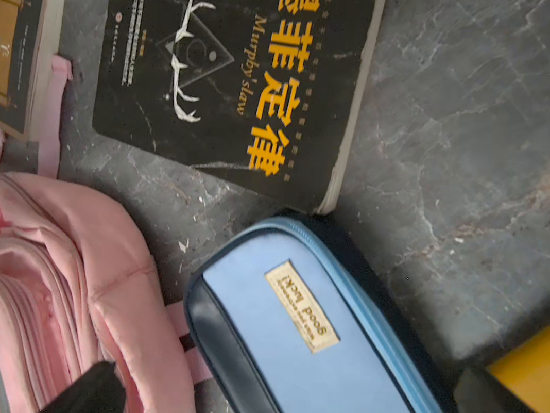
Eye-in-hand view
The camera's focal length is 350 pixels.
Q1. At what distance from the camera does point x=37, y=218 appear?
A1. 31.2 centimeters.

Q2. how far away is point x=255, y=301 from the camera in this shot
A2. 20.7 centimeters.

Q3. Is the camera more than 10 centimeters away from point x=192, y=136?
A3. Yep.

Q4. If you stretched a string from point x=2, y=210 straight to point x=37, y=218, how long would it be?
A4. 6.0 centimeters.

